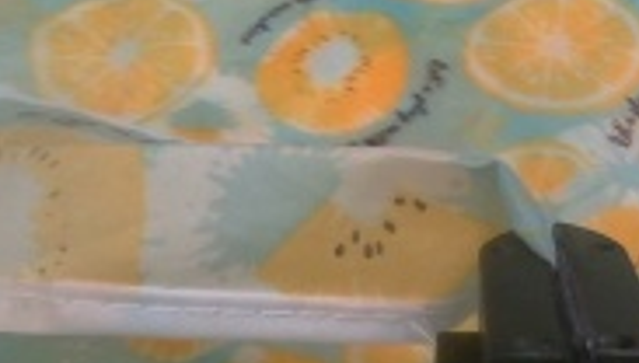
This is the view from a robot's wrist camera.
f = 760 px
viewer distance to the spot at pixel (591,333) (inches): 3.1
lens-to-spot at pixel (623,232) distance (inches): 6.8
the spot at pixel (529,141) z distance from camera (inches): 7.7
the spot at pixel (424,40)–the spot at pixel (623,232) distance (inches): 3.4
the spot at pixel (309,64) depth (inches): 9.0
